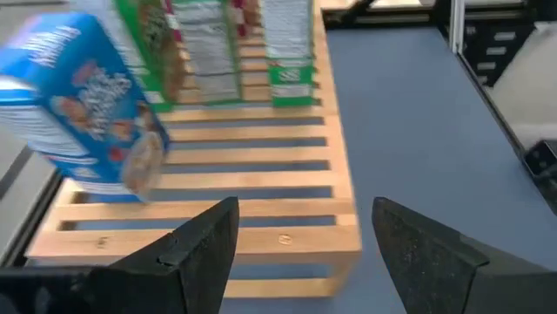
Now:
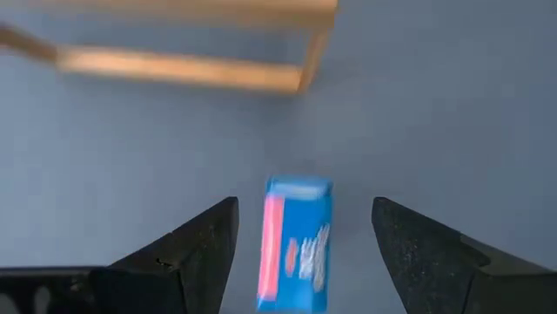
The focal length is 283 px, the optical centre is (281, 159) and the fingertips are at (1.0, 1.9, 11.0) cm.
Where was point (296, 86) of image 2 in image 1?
[326, 292]
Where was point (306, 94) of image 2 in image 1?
[335, 297]
